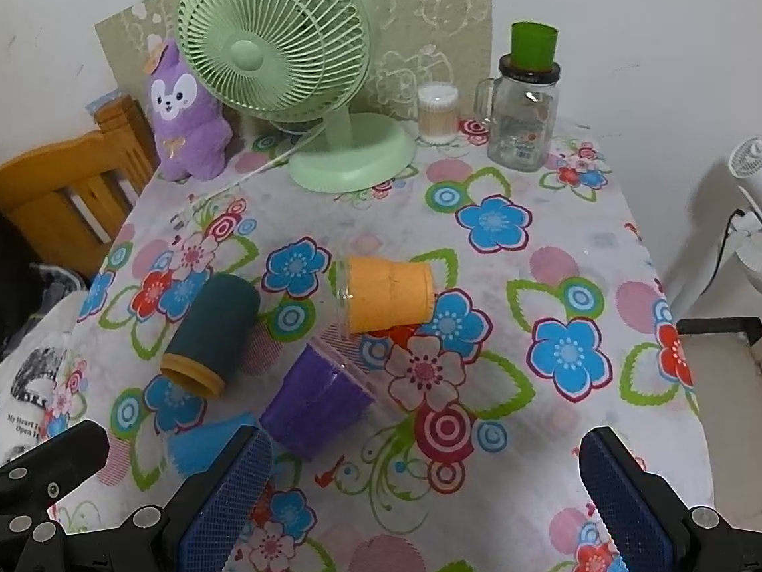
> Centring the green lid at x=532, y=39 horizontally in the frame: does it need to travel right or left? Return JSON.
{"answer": "left"}
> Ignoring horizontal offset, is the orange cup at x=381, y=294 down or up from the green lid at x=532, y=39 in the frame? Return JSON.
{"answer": "down"}
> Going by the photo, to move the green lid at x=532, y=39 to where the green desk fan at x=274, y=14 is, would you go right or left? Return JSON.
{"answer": "left"}
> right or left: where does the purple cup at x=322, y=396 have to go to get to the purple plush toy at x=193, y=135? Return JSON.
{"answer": "left"}
